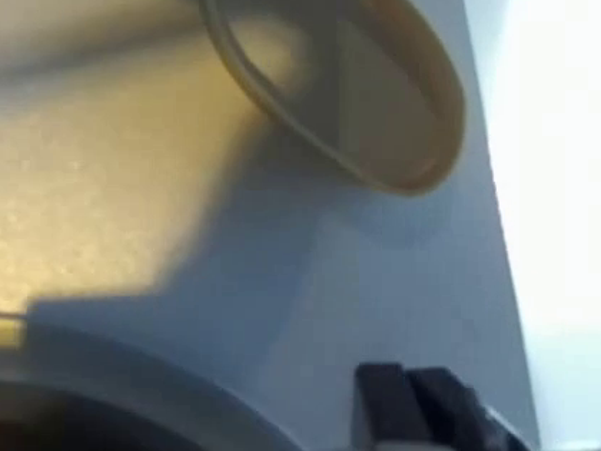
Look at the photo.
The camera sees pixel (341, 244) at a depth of 18.3 centimeters.
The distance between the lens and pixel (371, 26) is 17.6 centimeters.
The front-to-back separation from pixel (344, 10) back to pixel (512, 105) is 47.2 centimeters.
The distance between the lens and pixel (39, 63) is 17.1 centimeters.
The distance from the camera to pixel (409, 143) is 17.9 centimeters.
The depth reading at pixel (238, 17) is 17.4 centimeters.
